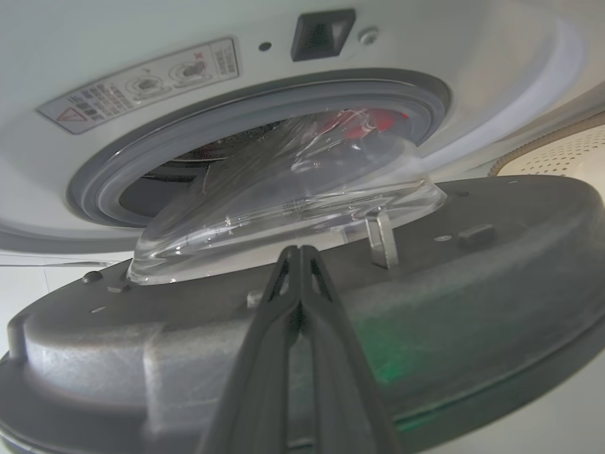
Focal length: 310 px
Relative to the camera, is the surface at <105, 190> farther off than the surface at <51, 134>?

Yes.

Kindly provide the distance between the surface at <597, 422> and the warning sticker @ <137, 82>.

Best guess: 73.4 centimeters.

Give me the range from the camera to the surface at <199, 103>.

It's about 13.7 centimeters away.

